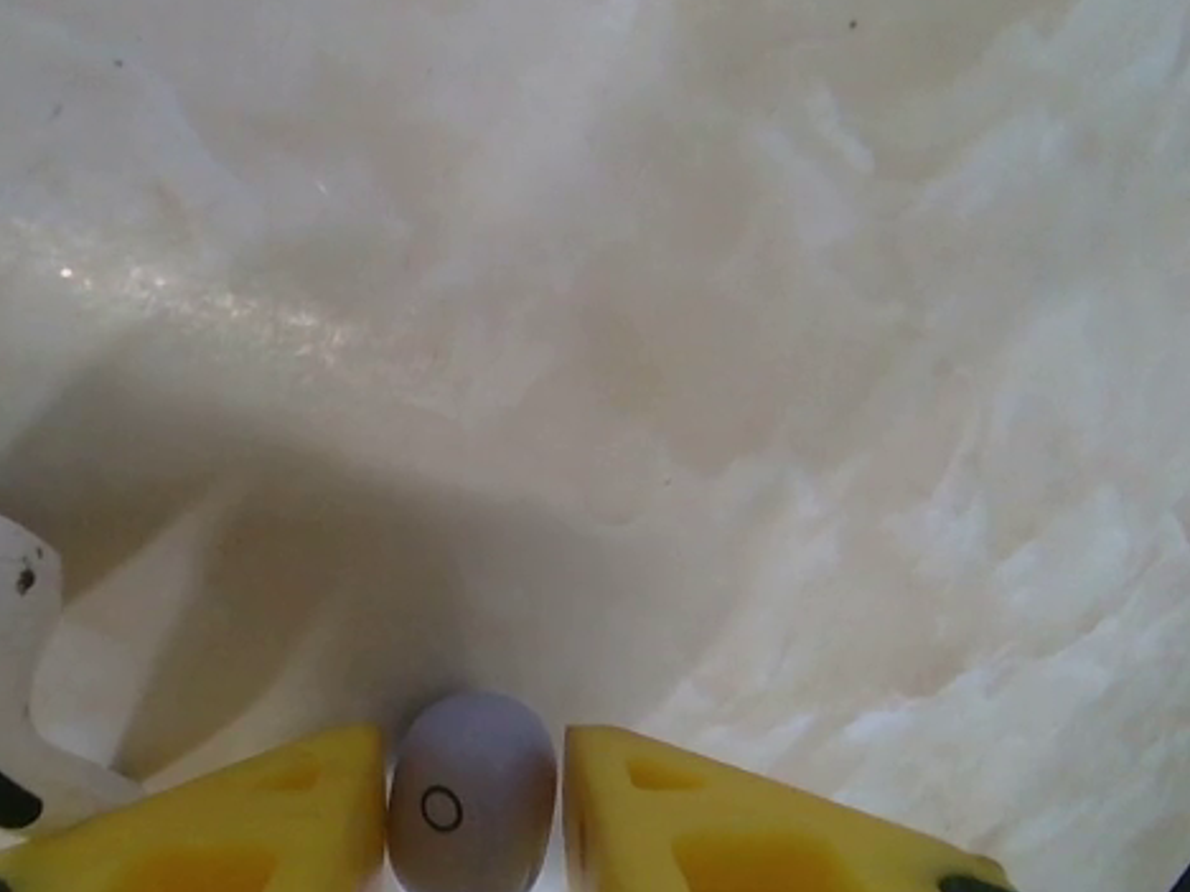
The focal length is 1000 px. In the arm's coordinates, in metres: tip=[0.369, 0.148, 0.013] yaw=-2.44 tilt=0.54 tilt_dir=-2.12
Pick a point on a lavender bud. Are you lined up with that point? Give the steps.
Lavender bud: at (471, 801)
Going straight down, the gripper lands at: (475, 774)
Gap right in the picture ≈ -0.002 m
Gap up in the picture ≈ 0.001 m
Picture right, in the arm's axes = (cos(yaw), sin(yaw)) = (cos(-2.44), sin(-2.44)) = (-0.764, -0.645)
Picture up, in the arm's axes = (-sin(yaw), cos(yaw)) = (0.645, -0.764)
Move = gap right · picture right + gap up · picture up = -0.002 · (-0.764, -0.645) + 0.001 · (0.645, -0.764) = (0.002, 0.001) m
Target = tip + move = (0.369, 0.148) + (0.002, 0.001) = (0.371, 0.149) m
Distance to move = √(0.002² + 0.001²) = 0.002 m
Lined up (within 0.02 m)? 0.002 < 0.02, so yes
